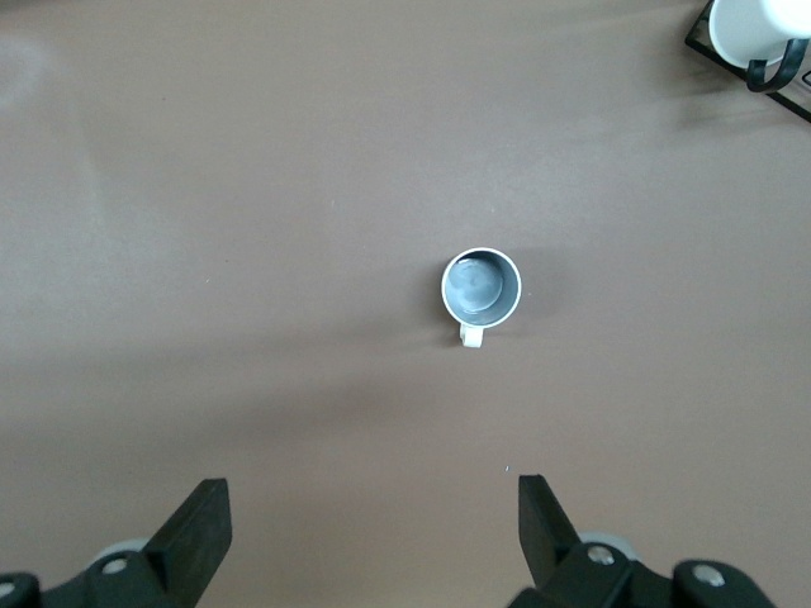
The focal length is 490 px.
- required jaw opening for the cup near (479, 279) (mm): 89
